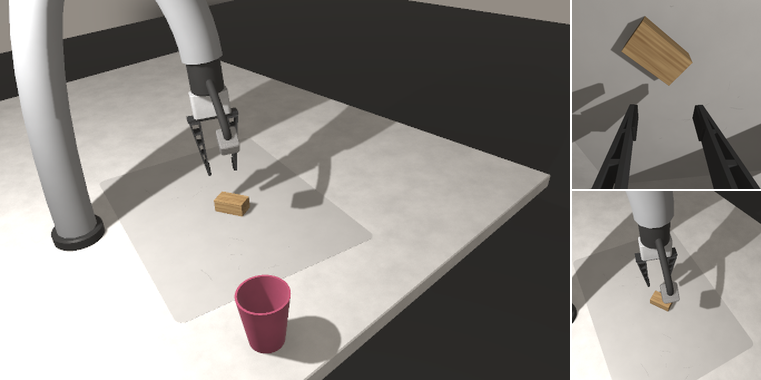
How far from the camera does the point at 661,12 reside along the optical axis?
0.148m

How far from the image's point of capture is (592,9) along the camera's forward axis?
143 mm

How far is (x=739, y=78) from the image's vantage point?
19.3 cm

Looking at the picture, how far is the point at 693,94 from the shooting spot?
204 millimetres

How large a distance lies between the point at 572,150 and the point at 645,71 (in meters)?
0.202

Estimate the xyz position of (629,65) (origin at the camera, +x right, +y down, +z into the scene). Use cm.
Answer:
(-4.3, -3.3, 17.7)

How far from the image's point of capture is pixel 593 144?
25.5cm

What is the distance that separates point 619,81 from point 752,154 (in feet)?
0.801

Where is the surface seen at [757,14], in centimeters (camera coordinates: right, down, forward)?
(8.3, -7.4, 15.4)

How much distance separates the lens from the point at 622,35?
0.158 m

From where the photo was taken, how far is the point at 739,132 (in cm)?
24.7

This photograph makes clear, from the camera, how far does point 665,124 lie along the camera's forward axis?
0.765ft

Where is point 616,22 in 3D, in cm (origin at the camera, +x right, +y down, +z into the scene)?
(-5.0, -7.1, 15.1)

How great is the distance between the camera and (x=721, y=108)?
0.219m
